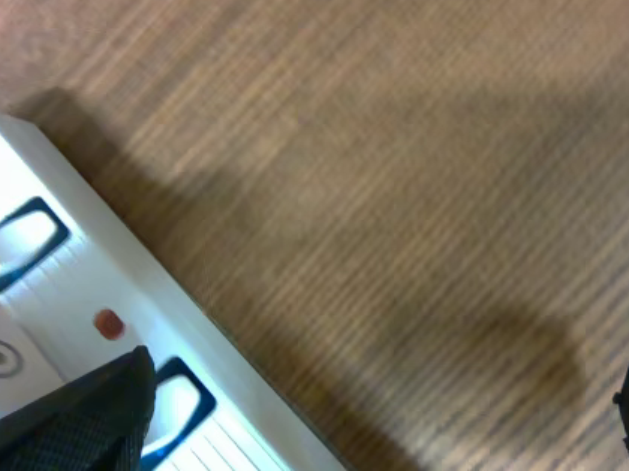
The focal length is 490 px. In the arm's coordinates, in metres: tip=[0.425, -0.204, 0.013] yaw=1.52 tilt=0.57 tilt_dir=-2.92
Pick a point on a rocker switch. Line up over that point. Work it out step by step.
Rocker switch: pixel (17, 236)
Going straight down, the gripper lands at: (405, 354)
Offset right in the image ≈ -0.090 m
Offset up in the image ≈ 0.027 m
Image right, in the arm's axes = (cos(yaw), sin(yaw)) = (cos(1.52), sin(1.52)) = (0.051, 0.999)
Image up, in the arm's axes = (-sin(yaw), cos(yaw)) = (-0.999, 0.051)
Move = offset right · image right + offset up · image up = -0.090 · (0.051, 0.999) + 0.027 · (-0.999, 0.051) = (-0.032, -0.089) m
New position = tip + move = (0.425, -0.204) + (-0.032, -0.089) = (0.393, -0.293) m
Length of the move = √((-0.032)² + (-0.089)²) = 0.095 m
Lined up to begin with (within 0.02 m)? 0.095 ≥ 0.02, so no
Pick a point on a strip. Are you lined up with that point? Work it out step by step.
Strip: pixel (5, 292)
Going straight down, the gripper lands at: (405, 354)
Offset right in the image ≈ -0.090 m
Offset up in the image ≈ 0.014 m
Image right, in the arm's axes = (cos(yaw), sin(yaw)) = (cos(1.52), sin(1.52)) = (0.051, 0.999)
Image up, in the arm's axes = (-sin(yaw), cos(yaw)) = (-0.999, 0.051)
Move = offset right · image right + offset up · image up = -0.090 · (0.051, 0.999) + 0.014 · (-0.999, 0.051) = (-0.019, -0.089) m
New position = tip + move = (0.425, -0.204) + (-0.019, -0.089) = (0.406, -0.293) m
Length of the move = √((-0.019)² + (-0.089)²) = 0.091 m
Lined up (within 0.02 m)? 0.091 ≥ 0.02, so no
